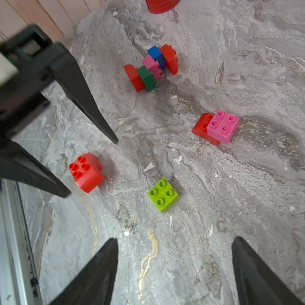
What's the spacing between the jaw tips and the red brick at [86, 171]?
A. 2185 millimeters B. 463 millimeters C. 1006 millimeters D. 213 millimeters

D

